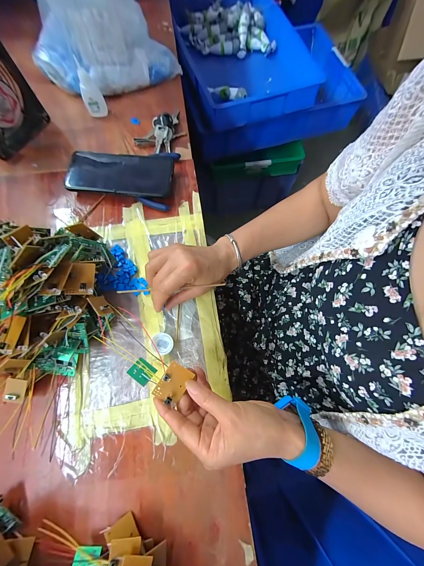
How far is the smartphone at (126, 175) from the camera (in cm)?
36.5
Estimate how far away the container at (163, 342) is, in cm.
31.0
